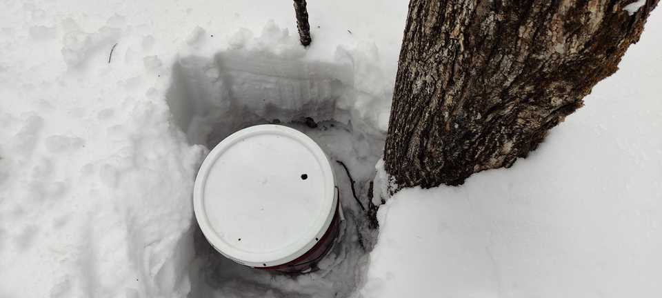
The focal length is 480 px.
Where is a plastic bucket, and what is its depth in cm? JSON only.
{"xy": [267, 199], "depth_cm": 97.0}
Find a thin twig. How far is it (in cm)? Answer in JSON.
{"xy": [352, 184], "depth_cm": 127.8}
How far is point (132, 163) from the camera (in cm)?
98.2
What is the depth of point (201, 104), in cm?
117.9
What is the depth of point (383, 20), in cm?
110.6
